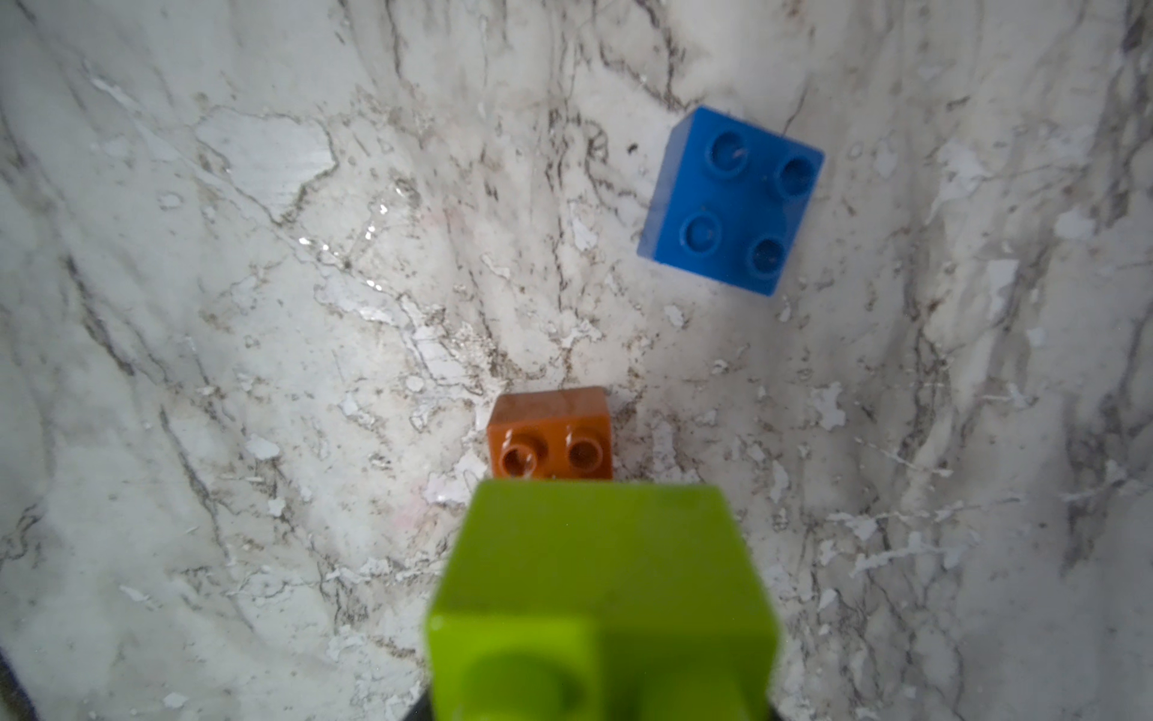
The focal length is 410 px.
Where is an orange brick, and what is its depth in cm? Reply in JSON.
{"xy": [550, 431], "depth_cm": 10.1}
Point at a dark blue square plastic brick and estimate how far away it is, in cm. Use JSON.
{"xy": [738, 176], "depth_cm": 8.9}
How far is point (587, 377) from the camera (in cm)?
11.9
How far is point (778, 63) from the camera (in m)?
0.101
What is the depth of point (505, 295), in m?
0.112
